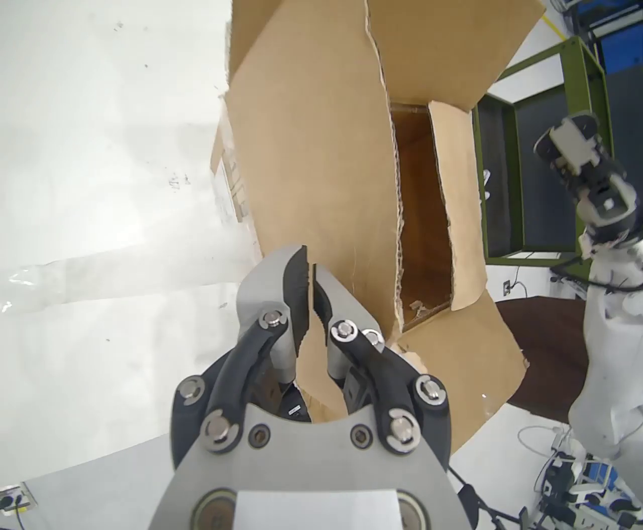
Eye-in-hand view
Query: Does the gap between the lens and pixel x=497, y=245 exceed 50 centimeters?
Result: Yes.
